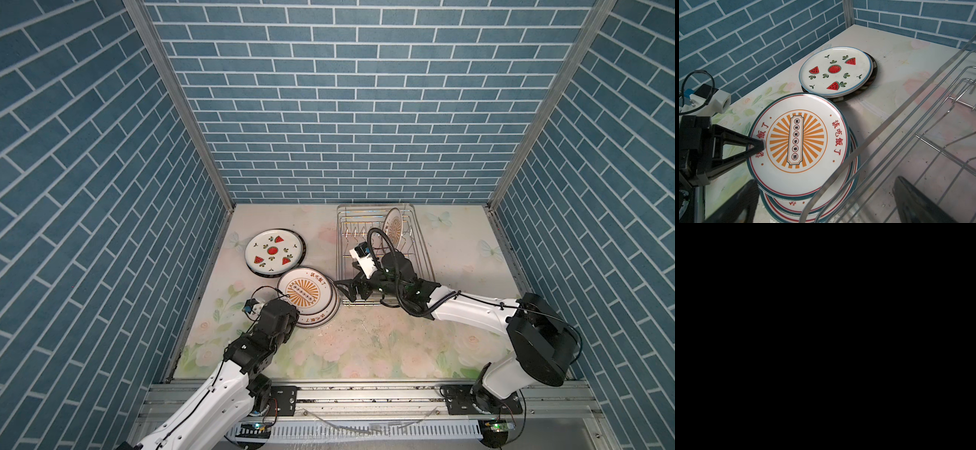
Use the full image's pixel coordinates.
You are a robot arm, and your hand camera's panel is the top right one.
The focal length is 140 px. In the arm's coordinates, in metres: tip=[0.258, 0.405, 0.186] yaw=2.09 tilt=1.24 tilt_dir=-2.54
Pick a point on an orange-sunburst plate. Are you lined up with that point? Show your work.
Orange-sunburst plate: at (797, 139)
Where the gripper would land, going straight down: (851, 220)
Gap right in the picture ≈ -0.079 m
Gap up in the picture ≈ 0.111 m
Picture right, in the arm's axes = (cos(yaw), sin(yaw)) = (cos(2.09), sin(2.09)) = (-0.496, 0.868)
Picture up, in the arm's axes = (-sin(yaw), cos(yaw)) = (-0.868, -0.496)
Move = gap right × picture right + gap up × picture up = -0.079 × (-0.496, 0.868) + 0.111 × (-0.868, -0.496) = (-0.057, -0.124) m
Goal = tip + move = (0.258, 0.405) + (-0.057, -0.124) = (0.201, 0.281) m
Length of the move = √((-0.057)² + (-0.124)²) = 0.136 m
Lined up (within 0.02 m)? 0.136 ≥ 0.02, so no
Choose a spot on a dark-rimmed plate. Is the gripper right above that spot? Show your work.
Dark-rimmed plate: at (874, 68)
Where the gripper would land, going straight down: (851, 220)
Gap right in the picture ≈ 0.111 m
Gap up in the picture ≈ 0.299 m
Picture right, in the arm's axes = (cos(yaw), sin(yaw)) = (cos(2.09), sin(2.09)) = (-0.496, 0.868)
Picture up, in the arm's axes = (-sin(yaw), cos(yaw)) = (-0.868, -0.496)
Move = gap right × picture right + gap up × picture up = 0.111 × (-0.496, 0.868) + 0.299 × (-0.868, -0.496) = (-0.315, -0.052) m
Goal = tip + move = (0.258, 0.405) + (-0.315, -0.052) = (-0.057, 0.353) m
Length of the move = √((-0.315)² + (-0.052)²) = 0.319 m
Lined up (within 0.02 m)? 0.319 ≥ 0.02, so no
